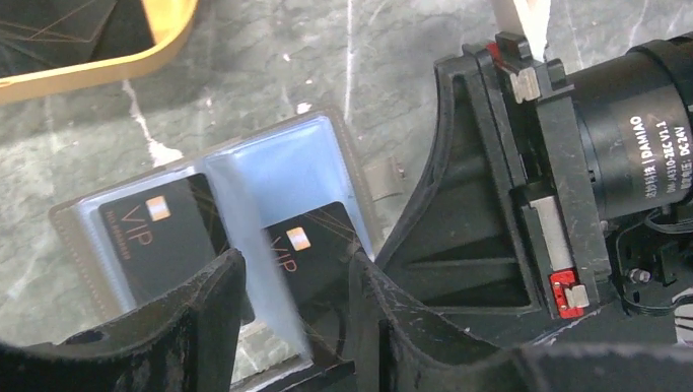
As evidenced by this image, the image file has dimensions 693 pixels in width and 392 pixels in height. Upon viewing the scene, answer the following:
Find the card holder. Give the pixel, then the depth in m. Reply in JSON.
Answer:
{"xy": [291, 160], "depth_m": 0.235}

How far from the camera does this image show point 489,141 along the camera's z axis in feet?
0.51

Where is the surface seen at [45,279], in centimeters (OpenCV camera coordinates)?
(-15.0, 4.2, 20.4)

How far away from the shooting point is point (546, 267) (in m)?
0.16

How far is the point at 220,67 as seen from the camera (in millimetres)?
230

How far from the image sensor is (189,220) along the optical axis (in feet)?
0.72

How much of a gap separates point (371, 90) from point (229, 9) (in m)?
0.09

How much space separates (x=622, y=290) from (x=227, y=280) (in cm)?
32.5

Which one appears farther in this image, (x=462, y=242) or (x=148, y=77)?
(x=148, y=77)

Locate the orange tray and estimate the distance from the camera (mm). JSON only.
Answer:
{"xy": [90, 69], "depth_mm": 172}

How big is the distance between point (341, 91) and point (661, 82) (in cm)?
15.1

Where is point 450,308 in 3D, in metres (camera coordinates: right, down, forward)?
(0.045, 0.049, 0.192)

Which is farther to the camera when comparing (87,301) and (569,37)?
(569,37)

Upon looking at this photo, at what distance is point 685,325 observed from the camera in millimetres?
371

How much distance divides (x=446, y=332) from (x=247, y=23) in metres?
0.20

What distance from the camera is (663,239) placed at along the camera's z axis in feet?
1.11

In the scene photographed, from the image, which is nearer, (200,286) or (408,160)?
(200,286)

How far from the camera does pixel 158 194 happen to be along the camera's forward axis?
0.703ft

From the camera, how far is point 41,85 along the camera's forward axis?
177mm
